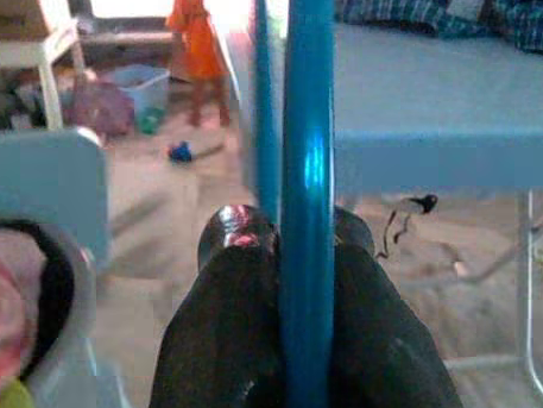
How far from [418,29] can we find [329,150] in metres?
0.523

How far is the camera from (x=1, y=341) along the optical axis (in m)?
0.342

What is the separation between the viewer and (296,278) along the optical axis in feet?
0.199

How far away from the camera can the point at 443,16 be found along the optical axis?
1.657 feet

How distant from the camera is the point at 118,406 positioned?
0.640 m

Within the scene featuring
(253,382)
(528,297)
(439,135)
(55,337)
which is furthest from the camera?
(528,297)

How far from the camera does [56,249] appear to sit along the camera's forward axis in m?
0.448

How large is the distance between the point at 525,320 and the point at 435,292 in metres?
0.356

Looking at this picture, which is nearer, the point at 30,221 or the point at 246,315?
the point at 246,315

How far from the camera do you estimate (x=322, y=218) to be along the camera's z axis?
0.062 metres

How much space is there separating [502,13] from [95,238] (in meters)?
0.506

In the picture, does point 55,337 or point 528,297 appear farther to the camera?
point 528,297

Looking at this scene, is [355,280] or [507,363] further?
[507,363]

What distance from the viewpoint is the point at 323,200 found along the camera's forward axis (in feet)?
0.205

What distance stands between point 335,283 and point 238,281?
0.014m

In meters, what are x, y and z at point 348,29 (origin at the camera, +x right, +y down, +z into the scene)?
(0.083, -0.188, 0.523)

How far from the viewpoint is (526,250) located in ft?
2.891

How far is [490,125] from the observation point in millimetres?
313

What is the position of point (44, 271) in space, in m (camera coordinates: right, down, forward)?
(-0.219, 0.065, 0.454)

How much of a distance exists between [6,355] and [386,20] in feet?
1.645

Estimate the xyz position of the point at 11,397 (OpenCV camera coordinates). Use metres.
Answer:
(-0.168, 0.125, 0.303)

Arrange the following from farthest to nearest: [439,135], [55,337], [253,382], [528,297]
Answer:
1. [528,297]
2. [55,337]
3. [439,135]
4. [253,382]
